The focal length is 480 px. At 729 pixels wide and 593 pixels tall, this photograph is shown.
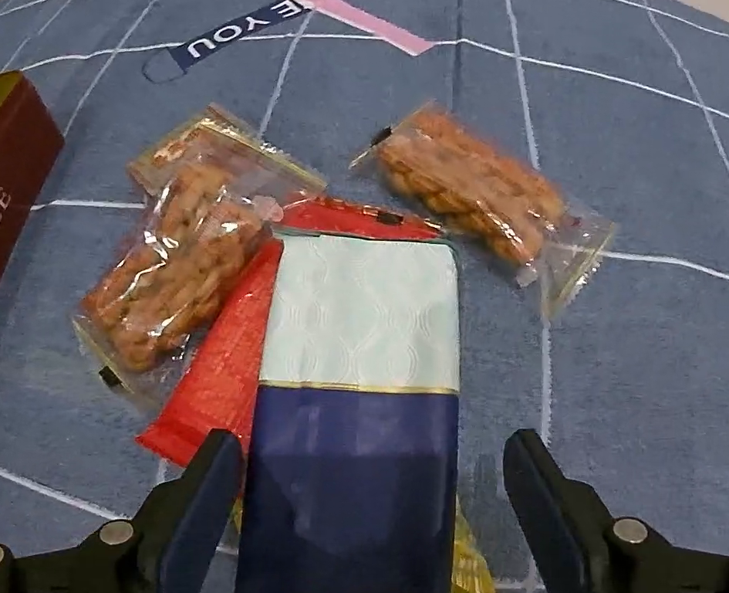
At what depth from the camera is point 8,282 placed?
6.97 inches

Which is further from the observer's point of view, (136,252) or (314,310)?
(136,252)

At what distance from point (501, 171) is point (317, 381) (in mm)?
109

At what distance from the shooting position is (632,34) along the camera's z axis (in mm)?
255

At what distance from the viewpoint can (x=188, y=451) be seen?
13.7 cm

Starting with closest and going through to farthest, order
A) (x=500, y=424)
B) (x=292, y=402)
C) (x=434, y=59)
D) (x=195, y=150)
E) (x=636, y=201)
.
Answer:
(x=292, y=402), (x=500, y=424), (x=195, y=150), (x=636, y=201), (x=434, y=59)

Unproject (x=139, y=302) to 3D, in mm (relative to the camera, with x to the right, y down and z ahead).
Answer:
(-77, 1, 150)

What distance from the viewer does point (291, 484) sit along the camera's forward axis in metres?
0.11

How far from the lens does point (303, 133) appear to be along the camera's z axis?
0.675 feet

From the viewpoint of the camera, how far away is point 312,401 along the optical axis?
11.8 cm

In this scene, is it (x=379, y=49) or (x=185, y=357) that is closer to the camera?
(x=185, y=357)

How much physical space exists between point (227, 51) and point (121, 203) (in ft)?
0.37

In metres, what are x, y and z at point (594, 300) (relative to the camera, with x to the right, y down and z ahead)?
(0.087, 0.001, 0.167)

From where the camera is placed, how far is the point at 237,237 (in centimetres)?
15.3

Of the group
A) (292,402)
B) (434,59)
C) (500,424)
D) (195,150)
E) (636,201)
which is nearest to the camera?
(292,402)

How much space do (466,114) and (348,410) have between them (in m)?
0.16

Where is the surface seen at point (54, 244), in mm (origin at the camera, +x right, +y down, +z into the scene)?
(-142, -25, 185)

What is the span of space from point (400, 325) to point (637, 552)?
3.20 inches

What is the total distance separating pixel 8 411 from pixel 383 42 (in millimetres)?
258

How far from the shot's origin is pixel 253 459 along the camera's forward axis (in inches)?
4.51

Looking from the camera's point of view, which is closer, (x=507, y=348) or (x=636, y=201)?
(x=507, y=348)

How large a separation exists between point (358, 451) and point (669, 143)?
0.23 m

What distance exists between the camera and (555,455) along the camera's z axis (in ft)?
0.47
